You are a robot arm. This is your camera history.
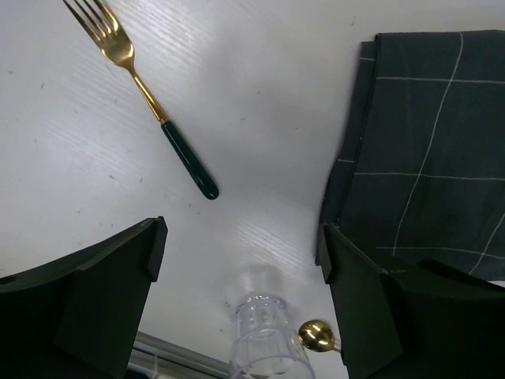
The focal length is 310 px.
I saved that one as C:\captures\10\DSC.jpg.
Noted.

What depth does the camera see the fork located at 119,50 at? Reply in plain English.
245 millimeters, roughly.
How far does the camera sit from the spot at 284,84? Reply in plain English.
270 millimeters from the camera.
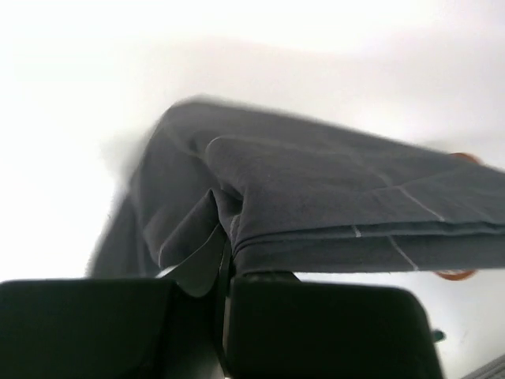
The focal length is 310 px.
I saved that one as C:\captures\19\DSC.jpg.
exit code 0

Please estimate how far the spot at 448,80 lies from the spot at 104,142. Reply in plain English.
Looks like 545 millimeters.
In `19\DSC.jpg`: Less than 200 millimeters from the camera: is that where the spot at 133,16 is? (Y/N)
N
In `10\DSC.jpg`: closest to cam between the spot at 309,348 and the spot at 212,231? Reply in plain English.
the spot at 212,231
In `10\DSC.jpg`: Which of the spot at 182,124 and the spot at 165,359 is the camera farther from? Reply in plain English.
The spot at 165,359 is deeper.
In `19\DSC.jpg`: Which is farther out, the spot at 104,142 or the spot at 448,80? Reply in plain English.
The spot at 448,80 sits farther back.
